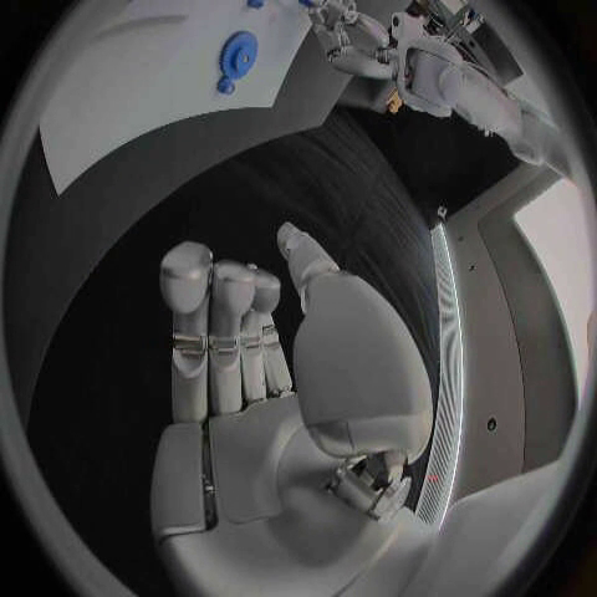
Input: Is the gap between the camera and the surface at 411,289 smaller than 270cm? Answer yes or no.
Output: yes
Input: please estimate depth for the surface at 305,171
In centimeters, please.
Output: Looks like 90.6cm.
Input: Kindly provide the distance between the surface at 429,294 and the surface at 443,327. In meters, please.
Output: Just about 0.362m.
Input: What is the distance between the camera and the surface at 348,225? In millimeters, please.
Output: The camera is 974mm from the surface at 348,225.
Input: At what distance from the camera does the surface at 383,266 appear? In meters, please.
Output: Approximately 1.076m.
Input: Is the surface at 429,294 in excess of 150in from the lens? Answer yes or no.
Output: no
